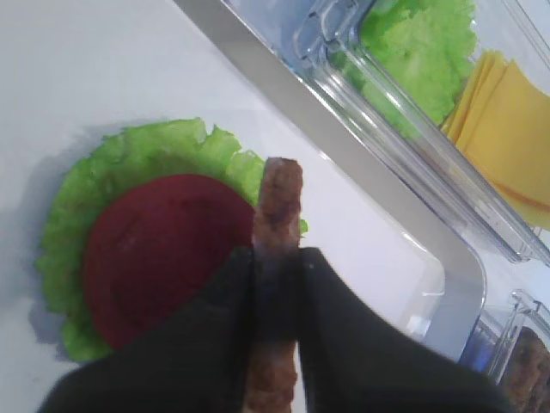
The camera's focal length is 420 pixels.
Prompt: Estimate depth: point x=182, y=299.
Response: 0.179 m

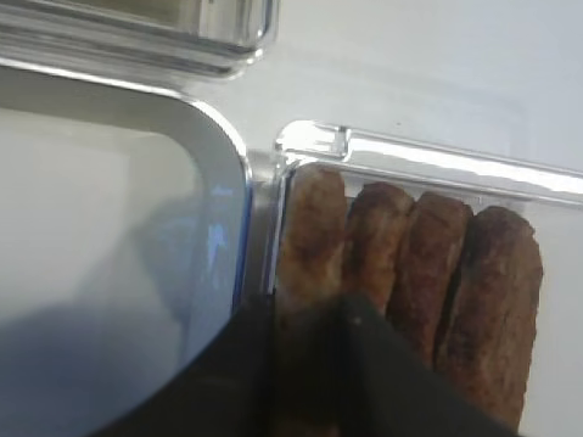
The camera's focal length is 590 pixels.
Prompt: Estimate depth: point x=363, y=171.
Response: 0.179 m

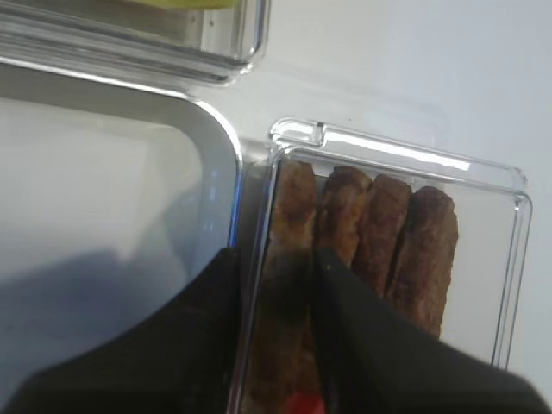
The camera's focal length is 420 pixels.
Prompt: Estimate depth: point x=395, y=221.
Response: 0.163 m

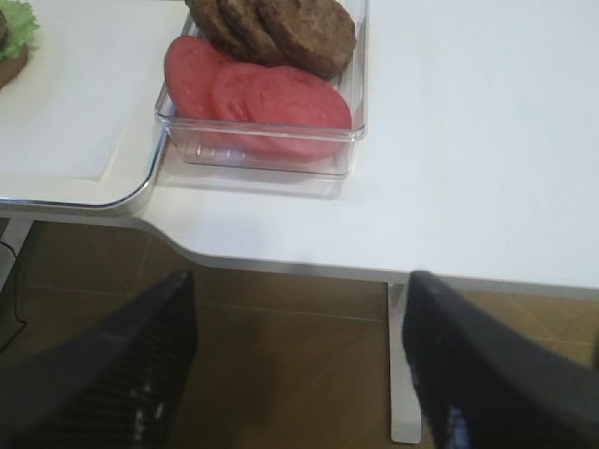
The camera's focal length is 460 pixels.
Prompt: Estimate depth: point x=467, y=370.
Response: 0.082 m

